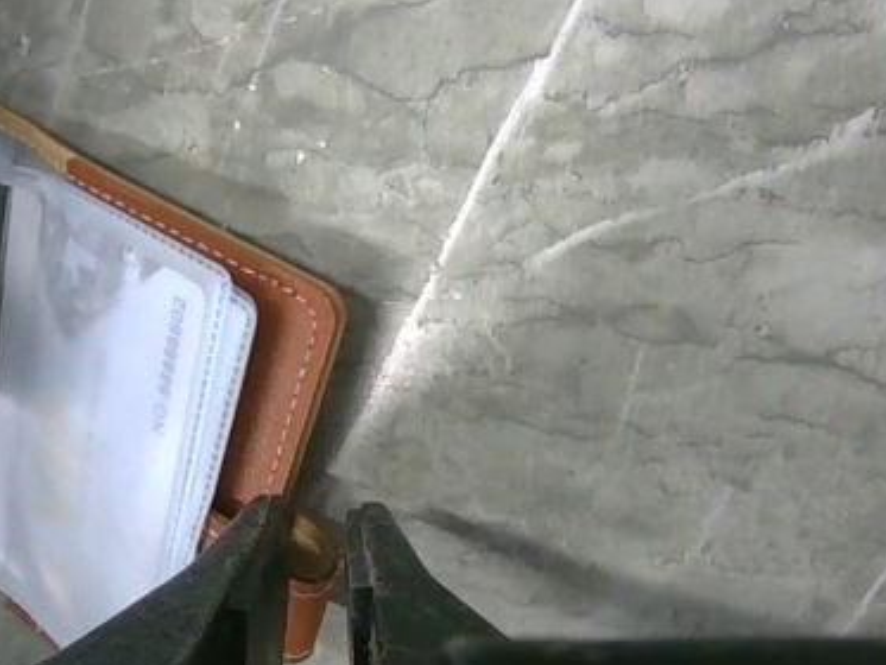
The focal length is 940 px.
does the gripper's pointing line pass within 1 cm of the card holder at (300, 312)
Write 1 for yes and 0 for no.
0
In this picture, how far from the camera is the card holder at (300, 312)?
About 14.5 cm.
If the hand keeps moving straight where it points, how far until the fingertips are level with the wallet?
About 2.5 cm.
